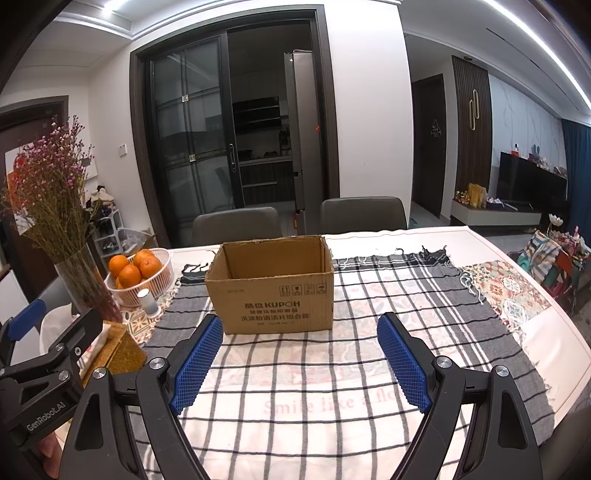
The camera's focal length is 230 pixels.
Question: How wide is the brown cardboard box at (276,285), so I know how far to open the claw? Measure in mm.
Answer: 227 mm

Question: How far from the black-and-white checked cloth at (310,405) is the brown cardboard box at (276,285)? Measure in mm.
Answer: 214 mm

